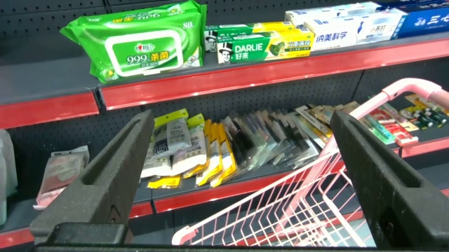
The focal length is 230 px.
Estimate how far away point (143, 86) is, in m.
0.402
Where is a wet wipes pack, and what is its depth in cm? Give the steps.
Pixel: (141, 42)
Edge pixels: (86, 51), (203, 33)
Size in pixels = sqrt((203 - 86)^2 + (51 - 33)^2) = 118 px
Physical size: about 18.6 cm
Depth = focal length * physical size / size in pixels = 230 * 18.6 / 118 = 36.3 cm
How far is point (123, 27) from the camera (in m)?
0.337
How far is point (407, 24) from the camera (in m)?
0.489
